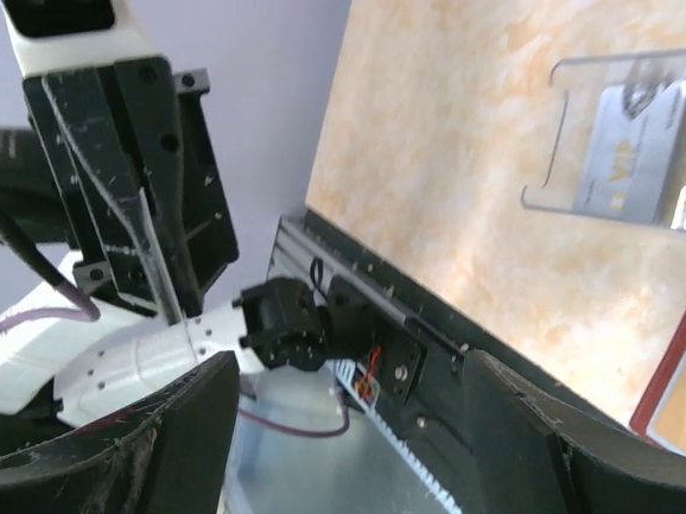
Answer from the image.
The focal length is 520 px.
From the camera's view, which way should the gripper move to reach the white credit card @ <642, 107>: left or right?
right
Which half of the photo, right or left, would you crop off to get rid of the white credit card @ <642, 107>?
right
